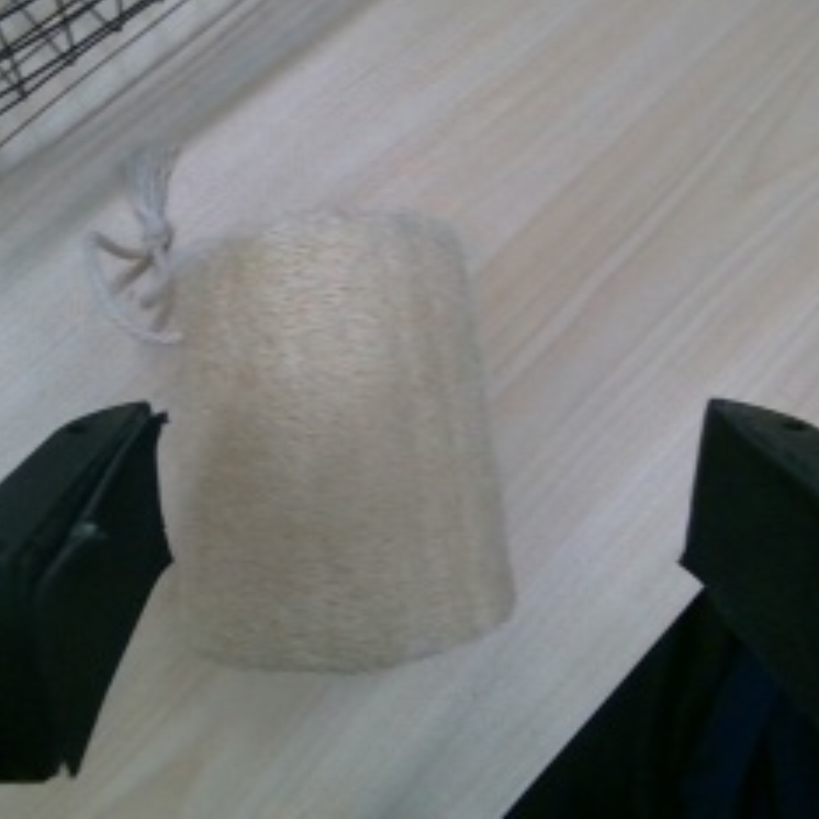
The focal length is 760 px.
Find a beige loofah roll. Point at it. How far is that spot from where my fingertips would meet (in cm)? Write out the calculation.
Where the fingertips would meet: pixel (418, 449), depth ≈ 11.4 cm
Beige loofah roll: pixel (334, 495), depth ≈ 12.7 cm
Ahead = object depth - fingertip depth = 12.7 - 11.4 = 1.3 cm
Right of the fingertips ≈ -1.3 cm
Down from the fingertips ≈ 0.8 cm
Distance = √(ahead² + right² + down²) = √(1.3² + (-1.3)² + 0.8²) = 2.0 cm
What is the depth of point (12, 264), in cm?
17.4
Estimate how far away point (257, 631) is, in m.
0.13
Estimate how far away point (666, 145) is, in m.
0.21
